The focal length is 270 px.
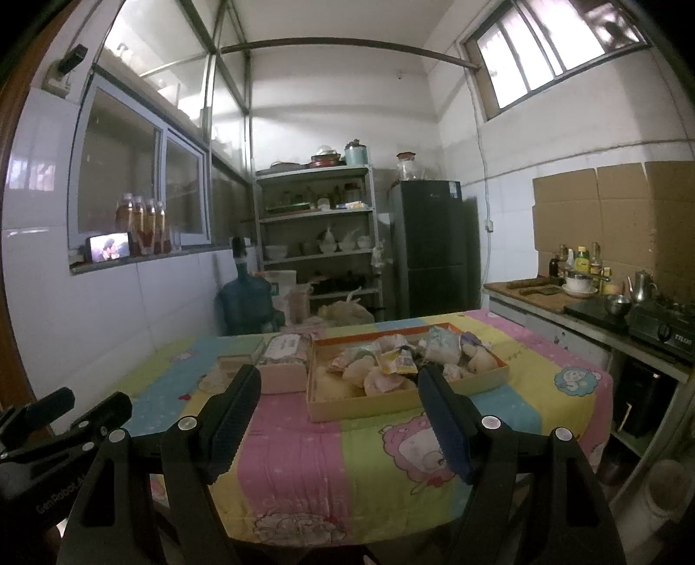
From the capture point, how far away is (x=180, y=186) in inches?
40.58

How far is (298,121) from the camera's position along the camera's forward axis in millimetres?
2285

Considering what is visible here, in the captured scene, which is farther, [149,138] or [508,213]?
[508,213]

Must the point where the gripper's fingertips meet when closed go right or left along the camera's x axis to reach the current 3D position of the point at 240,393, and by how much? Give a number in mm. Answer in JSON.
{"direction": "left", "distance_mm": 40}

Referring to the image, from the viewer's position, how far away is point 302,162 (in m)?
2.37

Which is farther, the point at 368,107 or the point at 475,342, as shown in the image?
the point at 368,107

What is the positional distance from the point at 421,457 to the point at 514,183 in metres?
2.01

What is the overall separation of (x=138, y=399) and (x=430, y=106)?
3349 mm

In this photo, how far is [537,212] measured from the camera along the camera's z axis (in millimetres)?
1342

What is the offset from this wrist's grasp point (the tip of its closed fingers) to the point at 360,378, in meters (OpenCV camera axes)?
(0.026, 0.085, 0.255)

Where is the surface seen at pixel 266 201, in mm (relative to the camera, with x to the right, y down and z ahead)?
(-727, -908, 2372)

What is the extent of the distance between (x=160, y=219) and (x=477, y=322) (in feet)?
3.31

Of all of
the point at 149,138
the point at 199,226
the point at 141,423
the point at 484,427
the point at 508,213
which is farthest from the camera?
the point at 508,213

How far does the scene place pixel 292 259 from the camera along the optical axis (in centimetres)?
222.0

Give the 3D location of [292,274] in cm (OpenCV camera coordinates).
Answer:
(-30.4, -13.0, 161.7)

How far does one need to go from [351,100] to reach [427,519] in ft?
10.21

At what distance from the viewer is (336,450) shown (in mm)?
273

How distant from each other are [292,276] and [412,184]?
1199 millimetres

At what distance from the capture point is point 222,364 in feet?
1.36

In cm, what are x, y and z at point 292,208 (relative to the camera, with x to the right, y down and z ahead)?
(-42.1, -73.4, 214.3)

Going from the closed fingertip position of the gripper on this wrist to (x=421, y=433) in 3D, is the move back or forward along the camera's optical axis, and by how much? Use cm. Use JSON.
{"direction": "forward", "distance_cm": 15.3}

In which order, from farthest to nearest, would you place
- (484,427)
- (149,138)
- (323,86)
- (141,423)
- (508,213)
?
(323,86), (508,213), (149,138), (141,423), (484,427)

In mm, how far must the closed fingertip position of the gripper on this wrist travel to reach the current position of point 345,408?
225

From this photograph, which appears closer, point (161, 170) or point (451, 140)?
point (161, 170)

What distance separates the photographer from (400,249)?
7.321ft

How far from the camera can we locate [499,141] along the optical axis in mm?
1556
